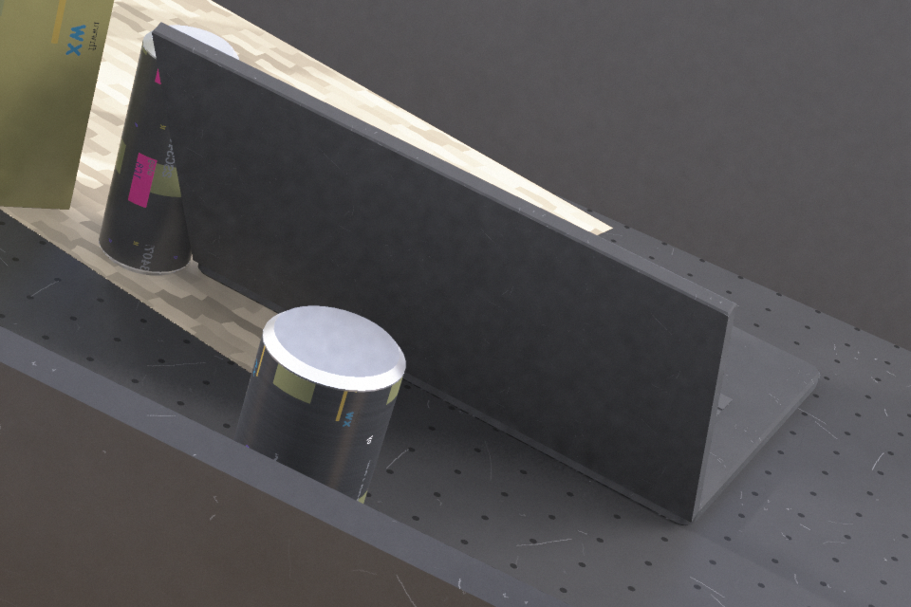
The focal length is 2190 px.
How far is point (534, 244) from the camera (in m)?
1.03
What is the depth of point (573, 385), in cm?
111.3
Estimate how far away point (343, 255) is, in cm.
114.4
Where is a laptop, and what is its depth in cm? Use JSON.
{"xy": [473, 286], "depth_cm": 109.5}
